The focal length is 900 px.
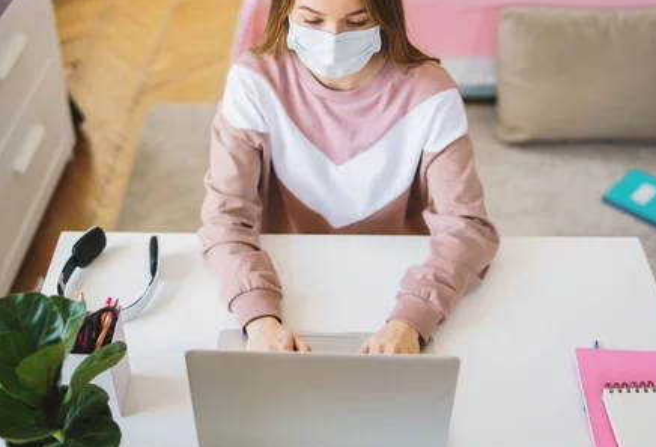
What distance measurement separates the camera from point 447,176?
1.33 m

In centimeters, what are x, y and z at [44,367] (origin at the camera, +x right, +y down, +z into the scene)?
(-27, 14, 87)

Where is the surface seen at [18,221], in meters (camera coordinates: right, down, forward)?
(-0.74, 0.00, 2.18)

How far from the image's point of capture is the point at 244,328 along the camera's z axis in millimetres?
1174

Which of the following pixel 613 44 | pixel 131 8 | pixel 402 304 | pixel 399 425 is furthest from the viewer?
pixel 131 8

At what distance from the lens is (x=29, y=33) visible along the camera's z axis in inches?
86.4

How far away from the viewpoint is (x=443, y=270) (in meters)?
1.22

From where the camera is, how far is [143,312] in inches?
47.7

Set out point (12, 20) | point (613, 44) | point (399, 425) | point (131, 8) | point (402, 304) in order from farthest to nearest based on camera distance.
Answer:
point (131, 8), point (613, 44), point (12, 20), point (402, 304), point (399, 425)

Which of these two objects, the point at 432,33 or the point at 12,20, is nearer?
the point at 12,20

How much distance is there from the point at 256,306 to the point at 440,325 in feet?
0.81

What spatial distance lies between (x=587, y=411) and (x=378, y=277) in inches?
13.2

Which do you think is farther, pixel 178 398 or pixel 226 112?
pixel 226 112

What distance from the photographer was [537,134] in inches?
102

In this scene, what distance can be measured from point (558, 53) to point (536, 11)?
135 millimetres

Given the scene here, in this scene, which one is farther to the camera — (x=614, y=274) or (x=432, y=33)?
(x=432, y=33)

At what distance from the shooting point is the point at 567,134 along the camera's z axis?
2.60 metres

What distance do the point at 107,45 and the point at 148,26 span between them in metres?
0.19

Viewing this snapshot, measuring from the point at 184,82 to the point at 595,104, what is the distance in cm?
129

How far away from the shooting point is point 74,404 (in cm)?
92

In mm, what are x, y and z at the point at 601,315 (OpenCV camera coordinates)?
(374, 126, 1228)

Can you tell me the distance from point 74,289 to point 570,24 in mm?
1753

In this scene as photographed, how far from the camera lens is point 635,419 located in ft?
3.52
